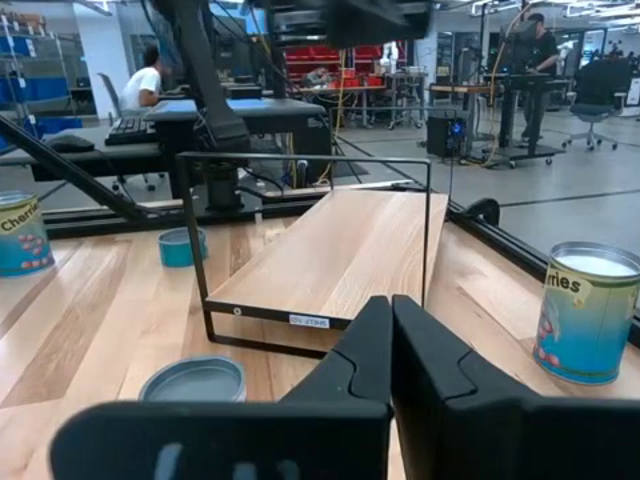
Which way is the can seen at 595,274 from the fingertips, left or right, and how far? It comes to 17.7 cm right.
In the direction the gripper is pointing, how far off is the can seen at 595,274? 19.7 cm from the fingertips.
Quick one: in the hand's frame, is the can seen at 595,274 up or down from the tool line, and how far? It's 7.8 cm down.
